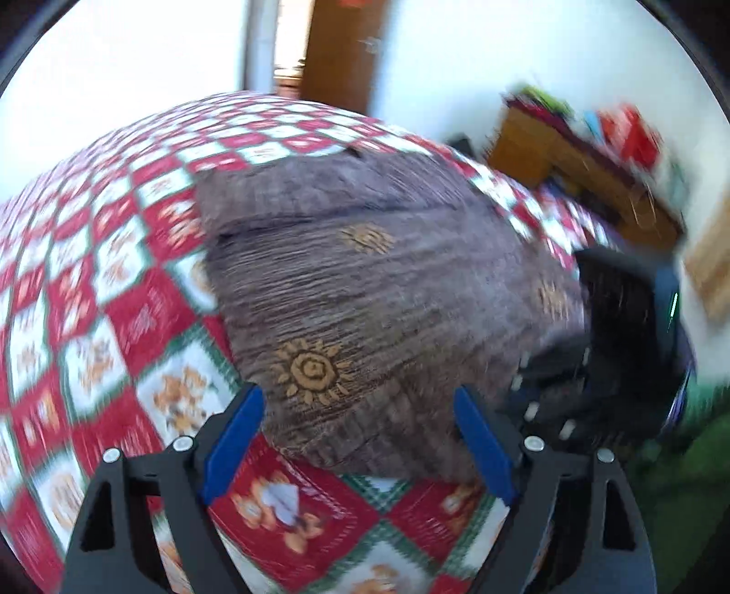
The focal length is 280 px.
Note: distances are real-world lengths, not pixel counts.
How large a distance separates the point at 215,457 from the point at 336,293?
17.8 centimetres

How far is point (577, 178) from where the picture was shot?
94.2cm

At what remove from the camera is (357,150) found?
42.2 cm

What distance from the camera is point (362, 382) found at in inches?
7.48

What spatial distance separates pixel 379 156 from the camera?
425mm

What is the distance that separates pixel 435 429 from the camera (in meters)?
0.180

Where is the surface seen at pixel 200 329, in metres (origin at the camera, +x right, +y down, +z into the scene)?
(-0.119, 0.014, 0.189)

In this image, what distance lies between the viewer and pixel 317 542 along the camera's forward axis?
0.412ft

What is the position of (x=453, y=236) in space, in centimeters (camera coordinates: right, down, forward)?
(11.8, -9.1, 31.7)

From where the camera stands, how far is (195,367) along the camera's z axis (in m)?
0.173

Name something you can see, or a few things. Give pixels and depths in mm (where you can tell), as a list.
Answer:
- wooden door (342, 50)
- brown knitted sweater (365, 283): 245 mm

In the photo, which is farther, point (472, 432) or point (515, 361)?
point (515, 361)

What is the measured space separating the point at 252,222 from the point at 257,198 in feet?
0.186

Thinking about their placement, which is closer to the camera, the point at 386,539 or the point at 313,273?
the point at 386,539

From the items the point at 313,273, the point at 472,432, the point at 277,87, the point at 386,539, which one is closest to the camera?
the point at 472,432

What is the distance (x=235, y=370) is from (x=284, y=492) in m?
0.088

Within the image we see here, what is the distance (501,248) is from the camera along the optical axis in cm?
32.4

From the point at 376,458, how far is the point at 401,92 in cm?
242.1
